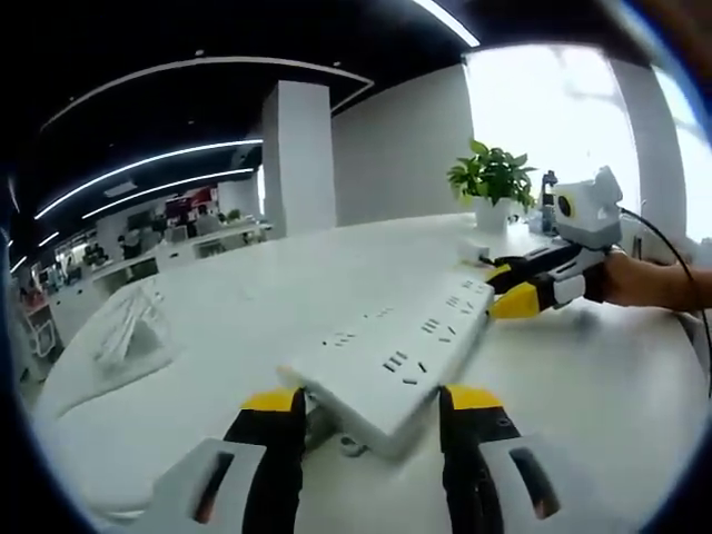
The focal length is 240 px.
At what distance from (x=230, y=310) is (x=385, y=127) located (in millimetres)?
3208

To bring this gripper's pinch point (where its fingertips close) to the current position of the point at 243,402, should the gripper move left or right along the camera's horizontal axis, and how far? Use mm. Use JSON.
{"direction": "left", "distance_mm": 86}

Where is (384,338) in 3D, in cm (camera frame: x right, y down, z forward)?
(1.0, 3.5, 13.7)

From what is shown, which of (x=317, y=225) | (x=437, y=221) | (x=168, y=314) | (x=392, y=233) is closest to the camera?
(x=168, y=314)

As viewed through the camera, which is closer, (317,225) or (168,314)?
(168,314)

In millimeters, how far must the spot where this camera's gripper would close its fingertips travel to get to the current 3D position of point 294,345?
102

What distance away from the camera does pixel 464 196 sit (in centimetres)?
91.7

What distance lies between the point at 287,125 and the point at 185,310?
9.377ft

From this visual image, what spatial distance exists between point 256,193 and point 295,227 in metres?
2.582

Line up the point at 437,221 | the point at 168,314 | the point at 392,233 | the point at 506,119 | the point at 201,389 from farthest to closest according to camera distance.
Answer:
the point at 506,119 > the point at 437,221 > the point at 392,233 > the point at 168,314 > the point at 201,389

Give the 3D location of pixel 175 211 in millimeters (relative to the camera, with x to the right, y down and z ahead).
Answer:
(-3581, -1258, 3176)

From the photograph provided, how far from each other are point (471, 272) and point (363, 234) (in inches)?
19.46

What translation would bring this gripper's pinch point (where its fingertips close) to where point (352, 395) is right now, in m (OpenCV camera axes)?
(-0.004, 0.002, -0.027)

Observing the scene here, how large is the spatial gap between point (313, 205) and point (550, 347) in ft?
9.681

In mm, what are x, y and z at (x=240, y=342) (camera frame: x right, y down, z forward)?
(-128, 64, 209)

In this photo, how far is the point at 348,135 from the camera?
10.480ft

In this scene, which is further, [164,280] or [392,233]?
[392,233]

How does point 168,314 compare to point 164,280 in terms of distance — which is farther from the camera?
point 164,280

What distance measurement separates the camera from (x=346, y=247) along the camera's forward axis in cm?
59.3

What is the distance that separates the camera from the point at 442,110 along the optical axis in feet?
6.693

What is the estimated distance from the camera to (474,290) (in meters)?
0.194

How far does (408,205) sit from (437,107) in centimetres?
130.8

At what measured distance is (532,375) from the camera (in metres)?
0.131

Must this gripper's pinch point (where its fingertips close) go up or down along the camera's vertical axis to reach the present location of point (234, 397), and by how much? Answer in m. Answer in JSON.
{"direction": "down", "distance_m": 0.036}

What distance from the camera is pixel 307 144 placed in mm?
2529

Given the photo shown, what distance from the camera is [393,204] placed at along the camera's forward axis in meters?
2.997

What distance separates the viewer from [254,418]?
72 mm
